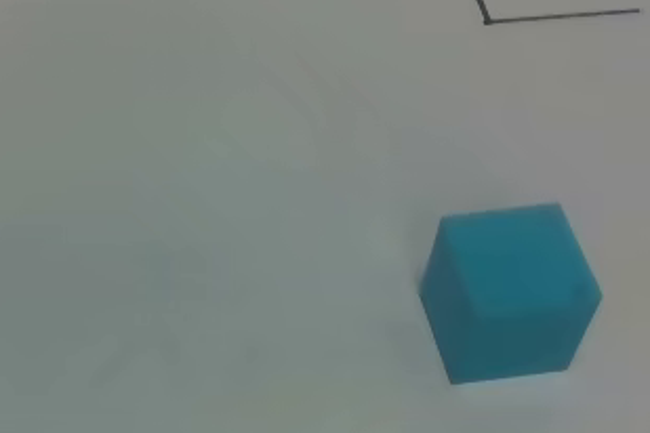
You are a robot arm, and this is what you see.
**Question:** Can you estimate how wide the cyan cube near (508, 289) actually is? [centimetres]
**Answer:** 5.8cm

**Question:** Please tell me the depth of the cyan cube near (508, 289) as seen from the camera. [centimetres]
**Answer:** 39.0cm

